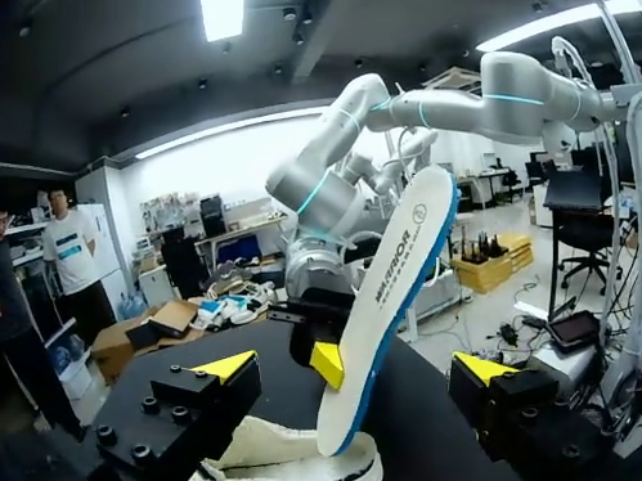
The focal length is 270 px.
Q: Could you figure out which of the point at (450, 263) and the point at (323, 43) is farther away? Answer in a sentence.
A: Of the point at (450, 263) and the point at (323, 43), the more distant from the viewpoint is the point at (323, 43).
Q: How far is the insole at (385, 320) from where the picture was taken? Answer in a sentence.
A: Judging by eye, the insole at (385, 320) is 15 cm from the camera.
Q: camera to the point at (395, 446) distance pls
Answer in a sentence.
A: The point at (395, 446) lies at roughly 23 cm from the camera.
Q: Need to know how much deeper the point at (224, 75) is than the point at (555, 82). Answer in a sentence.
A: Seen from the camera, the point at (224, 75) lies further off than the point at (555, 82) by about 330 cm.
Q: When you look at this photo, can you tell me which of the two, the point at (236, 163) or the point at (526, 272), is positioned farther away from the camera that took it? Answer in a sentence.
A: Of the pair the point at (236, 163) and the point at (526, 272), the one farther out is the point at (236, 163).
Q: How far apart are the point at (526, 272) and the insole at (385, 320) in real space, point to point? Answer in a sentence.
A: The straight-line distance between the point at (526, 272) and the insole at (385, 320) is 263 cm.
